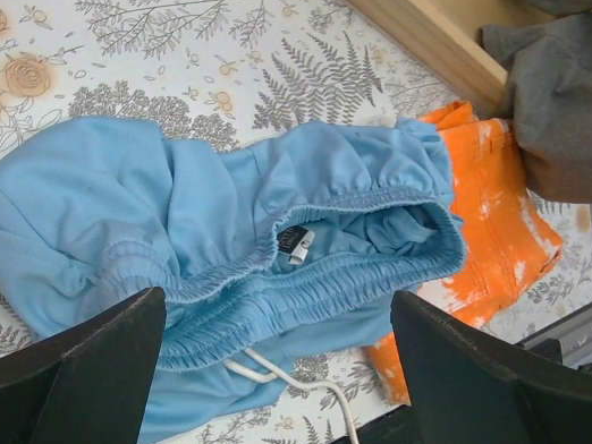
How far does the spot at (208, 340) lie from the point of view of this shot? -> 0.287 meters
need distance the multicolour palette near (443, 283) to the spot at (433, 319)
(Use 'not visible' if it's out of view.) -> not visible
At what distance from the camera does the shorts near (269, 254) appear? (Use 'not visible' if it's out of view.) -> 0.291 meters
